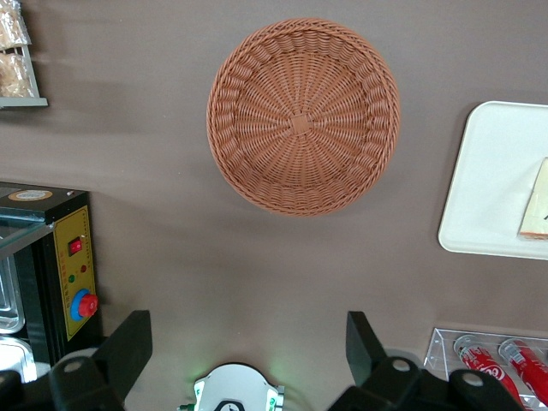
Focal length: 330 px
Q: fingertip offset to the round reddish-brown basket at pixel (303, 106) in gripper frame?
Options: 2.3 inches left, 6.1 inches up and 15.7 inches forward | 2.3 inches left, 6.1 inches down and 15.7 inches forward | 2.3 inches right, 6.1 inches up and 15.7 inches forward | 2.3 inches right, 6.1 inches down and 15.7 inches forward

2.3 inches right, 6.1 inches up and 15.7 inches forward

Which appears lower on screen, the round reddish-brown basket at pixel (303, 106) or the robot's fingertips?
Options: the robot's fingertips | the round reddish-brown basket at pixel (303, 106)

the robot's fingertips

